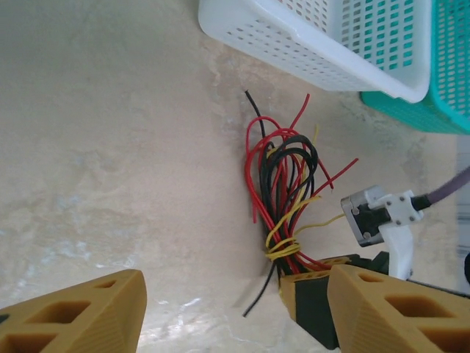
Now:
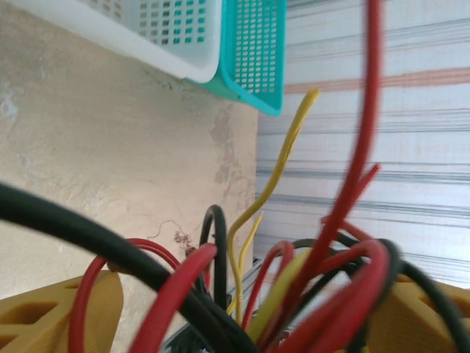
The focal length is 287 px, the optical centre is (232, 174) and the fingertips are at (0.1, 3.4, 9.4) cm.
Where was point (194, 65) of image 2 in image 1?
[406, 85]
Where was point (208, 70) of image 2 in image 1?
[420, 89]
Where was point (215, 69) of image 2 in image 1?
[427, 89]
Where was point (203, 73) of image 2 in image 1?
[414, 93]
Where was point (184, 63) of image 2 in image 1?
[396, 82]
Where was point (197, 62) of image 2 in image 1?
[408, 83]
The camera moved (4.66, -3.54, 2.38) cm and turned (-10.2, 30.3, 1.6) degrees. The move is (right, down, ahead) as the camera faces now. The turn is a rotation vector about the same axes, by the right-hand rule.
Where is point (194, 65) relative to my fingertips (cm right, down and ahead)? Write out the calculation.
Same point in image 1: (406, 85)
Lens distortion: small
Corrected for the turn = (406, 85) rotated by (10.2, -30.3, -1.6) degrees = (239, 40)
Shift in x = 239 - 194 = 45 px
Pixels from centre = 239 - 232 = 7 px
Depth = (focal length · move right - pixels from centre · move ahead) / shift = (287 · 4.66 - 7 · 2.38) / 45 = (1337.42 - 16.66) / 45 = 1320.76 / 45 = 29.4 cm
Right of the camera = (x - centre x) · depth / focal length = (194 - 232) · 29.4 / 287 = -3.9 cm
Down from the camera = (y - centre y) · depth / focal length = (65 - 174) · 29.4 / 287 = -11.2 cm
Offset = (right, down, depth) - fingertips = (-3.9, -11.2, 29.4) - (0.1, 3.4, 9.4) = (-4.0, -14.6, 20.0) cm
Between the fingers? no
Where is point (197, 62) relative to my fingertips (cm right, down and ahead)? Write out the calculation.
Same point in image 1: (408, 83)
Lens distortion: small
Corrected for the turn = (408, 83) rotated by (10.2, -30.3, -1.6) degrees = (240, 39)
Shift in x = 240 - 197 = 43 px
Pixels from centre = 240 - 232 = 8 px
Depth = (focal length · move right - pixels from centre · move ahead) / shift = (287 · 4.66 - 8 · 2.38) / 43 = (1337.42 - 19.04) / 43 = 1318.38 / 43 = 30.7 cm
Right of the camera = (x - centre x) · depth / focal length = (197 - 232) · 30.7 / 287 = -3.7 cm
Down from the camera = (y - centre y) · depth / focal length = (62 - 174) · 30.7 / 287 = -12.0 cm
Offset = (right, down, depth) - fingertips = (-3.7, -12.0, 30.7) - (0.1, 3.4, 9.4) = (-3.8, -15.4, 21.3) cm
Between the fingers? no
